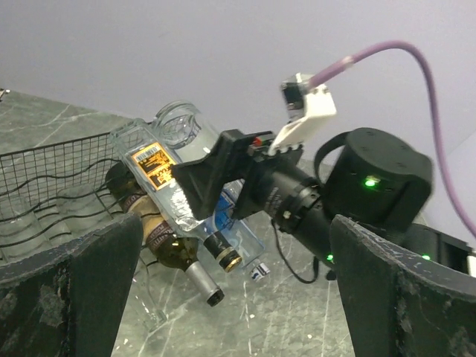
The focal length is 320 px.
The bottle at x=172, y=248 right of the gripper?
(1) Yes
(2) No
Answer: (2) No
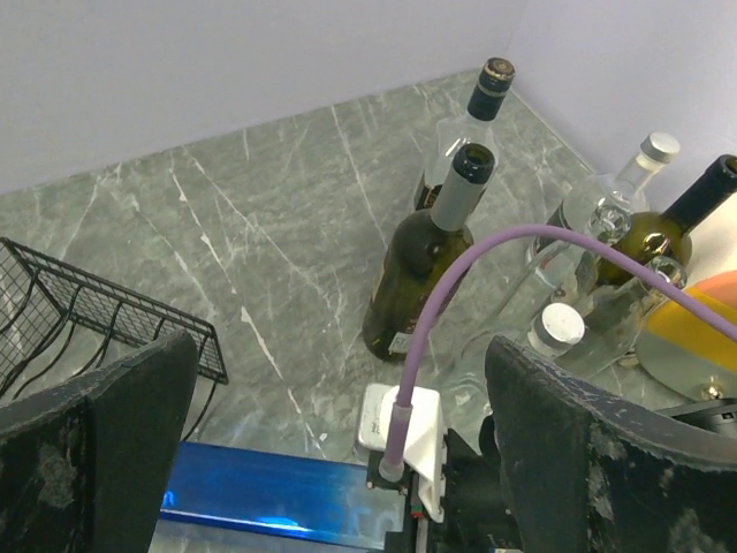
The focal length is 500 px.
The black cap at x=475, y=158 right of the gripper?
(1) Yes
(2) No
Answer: (1) Yes
